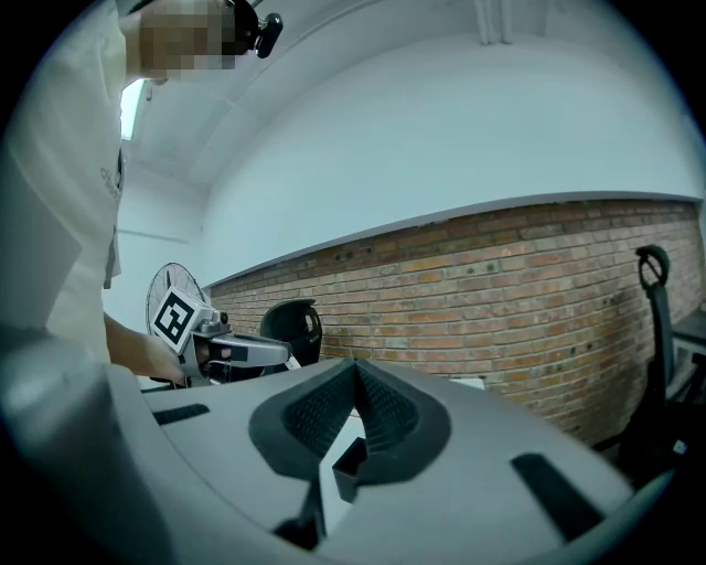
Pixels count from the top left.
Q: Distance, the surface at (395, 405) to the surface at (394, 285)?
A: ~71.3 cm.
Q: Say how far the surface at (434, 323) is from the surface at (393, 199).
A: ~55.4 cm.
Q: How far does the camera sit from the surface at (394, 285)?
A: ~76.0 cm.
